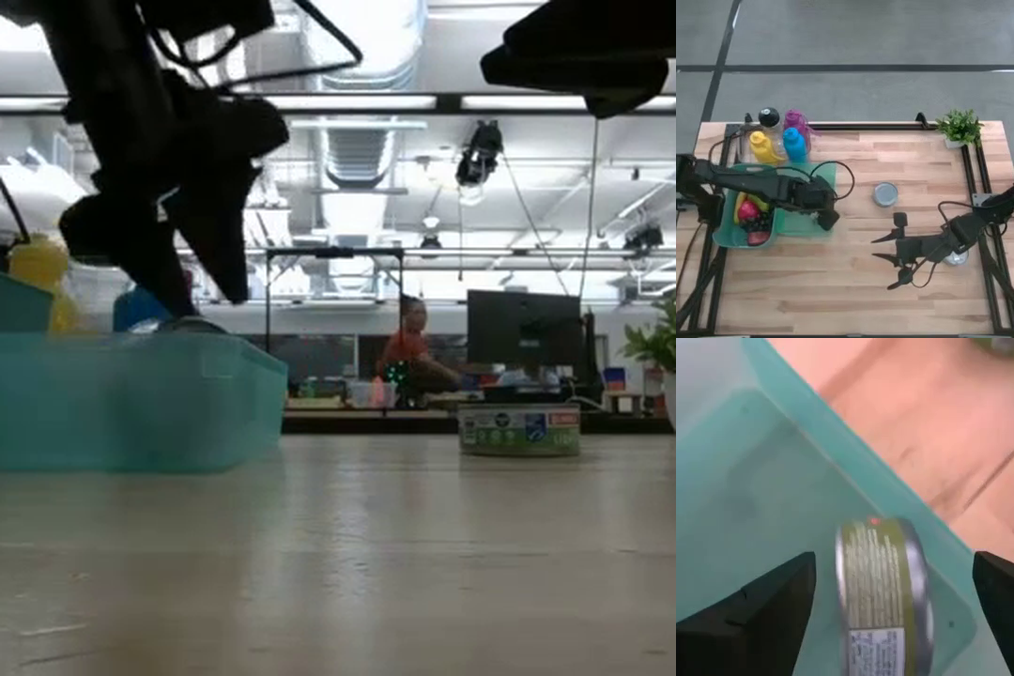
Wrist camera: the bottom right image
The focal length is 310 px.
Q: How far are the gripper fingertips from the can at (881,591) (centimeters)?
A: roughly 1.5 centimeters
